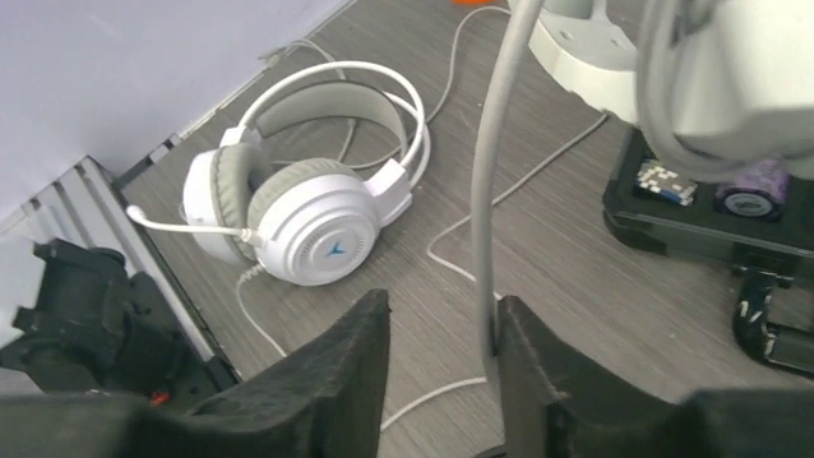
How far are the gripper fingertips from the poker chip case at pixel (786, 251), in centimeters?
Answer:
27.3
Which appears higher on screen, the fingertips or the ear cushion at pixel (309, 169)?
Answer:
the ear cushion at pixel (309, 169)
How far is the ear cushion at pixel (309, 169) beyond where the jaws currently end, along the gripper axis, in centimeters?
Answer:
21.6
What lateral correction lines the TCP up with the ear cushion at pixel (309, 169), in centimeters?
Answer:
10.0 to the left
